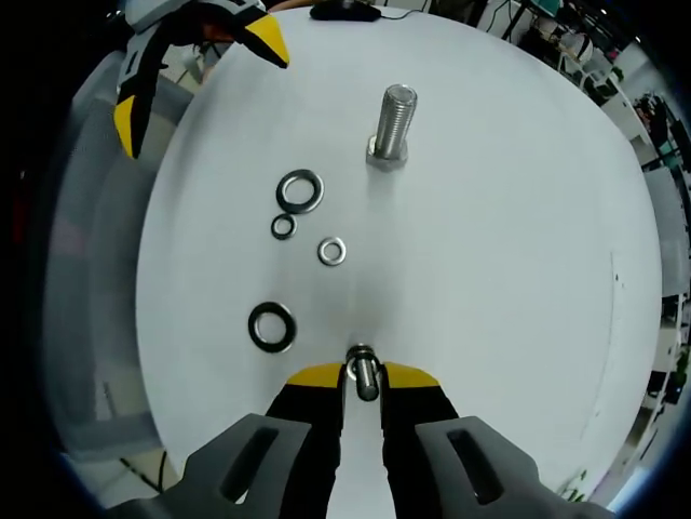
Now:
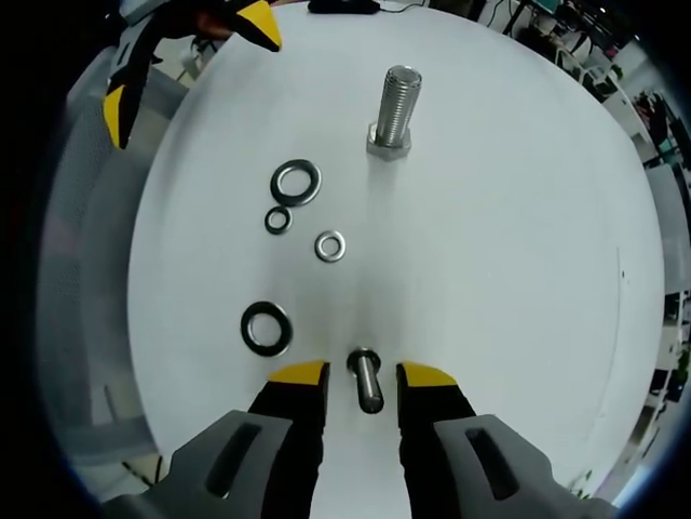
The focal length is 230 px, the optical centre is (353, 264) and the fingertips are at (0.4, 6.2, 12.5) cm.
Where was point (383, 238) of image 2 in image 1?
[381, 244]
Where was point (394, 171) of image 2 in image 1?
[392, 181]
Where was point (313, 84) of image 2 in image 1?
[316, 95]
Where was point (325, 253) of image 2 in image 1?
[326, 258]
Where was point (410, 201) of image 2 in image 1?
[407, 210]
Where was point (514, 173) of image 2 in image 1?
[508, 180]
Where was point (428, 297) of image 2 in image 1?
[422, 300]
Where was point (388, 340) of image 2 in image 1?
[385, 339]
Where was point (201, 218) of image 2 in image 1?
[209, 223]
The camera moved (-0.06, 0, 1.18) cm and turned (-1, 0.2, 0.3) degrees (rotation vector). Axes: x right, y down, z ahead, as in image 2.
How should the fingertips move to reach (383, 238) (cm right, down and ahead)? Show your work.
Match in image 1: (381, 244)
Lens distortion: small
Without the rotation = (381, 244) rotated by (1, -0.2, -0.3) degrees = (380, 240)
Shift in x = 380 − 383 = -3 px, too small to triangulate
Estimated depth ≈ 14.2 cm
Right of the camera = (x − centre x) × depth ÷ focal length = (383 − 353) × 14.2 ÷ 230 = 1.9 cm
Down from the camera = (y − centre y) × depth ÷ focal length = (238 − 264) × 14.2 ÷ 230 = -1.6 cm
Offset = (right, down, depth) − fingertips = (1.9, -1.6, 14.2) − (0.4, 6.2, 12.5) = (1.5, -7.8, 1.7) cm
If I closed now, would that point be between the fingertips? no
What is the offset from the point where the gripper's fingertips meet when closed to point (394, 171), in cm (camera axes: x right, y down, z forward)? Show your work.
Match in image 1: (392, 181)
Lens distortion: small
Without the rotation = (392, 181) rotated by (1, -0.2, -0.3) degrees = (391, 176)
Shift in y = 176 − 171 = 5 px, too small to triangulate
Estimated depth ≈ 14.8 cm
Right of the camera ≈ 2.8 cm
Down from the camera ≈ -6.4 cm
Offset = (right, down, depth) − fingertips = (2.8, -6.4, 14.8) − (0.4, 6.2, 12.5) = (2.4, -12.6, 2.3) cm
If I closed now, would that point be between the fingertips? no
